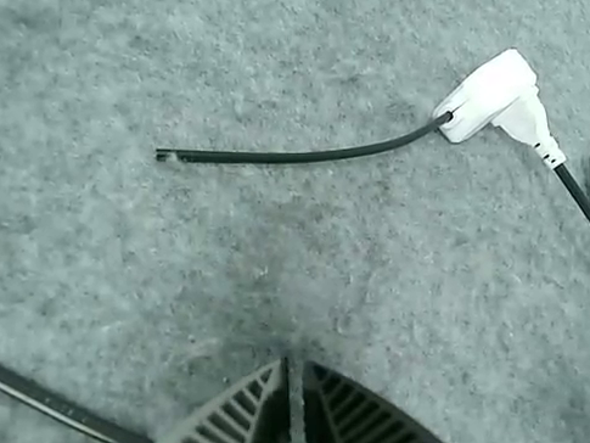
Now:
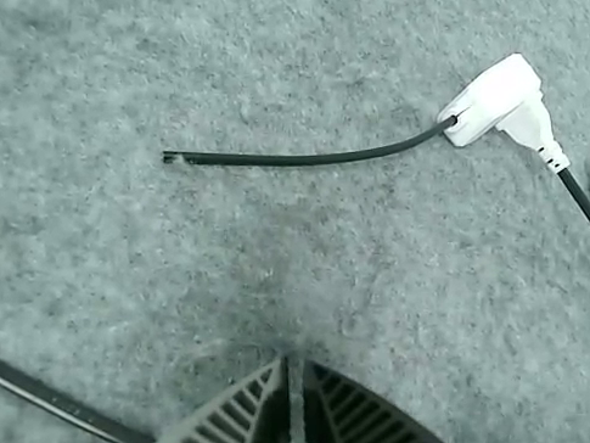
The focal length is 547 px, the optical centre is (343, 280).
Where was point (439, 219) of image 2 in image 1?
[435, 216]
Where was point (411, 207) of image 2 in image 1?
[407, 204]
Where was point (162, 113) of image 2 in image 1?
[155, 111]
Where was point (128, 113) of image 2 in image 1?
[120, 111]
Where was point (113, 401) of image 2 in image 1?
[107, 400]
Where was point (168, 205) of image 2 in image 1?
[161, 203]
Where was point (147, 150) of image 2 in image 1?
[140, 148]
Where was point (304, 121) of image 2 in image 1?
[299, 118]
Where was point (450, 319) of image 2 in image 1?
[444, 317]
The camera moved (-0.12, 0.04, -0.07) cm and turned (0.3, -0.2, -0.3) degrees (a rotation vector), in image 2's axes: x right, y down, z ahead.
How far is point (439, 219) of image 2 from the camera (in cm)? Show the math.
Match in image 1: (435, 216)
Lens distortion: small
Without the rotation = (435, 216) rotated by (-0.3, 0.2, 0.3) degrees = (437, 219)
Shift in x = 437 - 439 = -2 px, too small to triangulate
Estimated depth ≈ 23.9 cm
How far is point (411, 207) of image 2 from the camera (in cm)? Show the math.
Match in image 1: (407, 204)
Lens distortion: small
Without the rotation = (407, 204) rotated by (-0.3, 0.2, 0.3) degrees = (409, 207)
Shift in x = 409 - 411 = -2 px, too small to triangulate
Estimated depth ≈ 23.2 cm
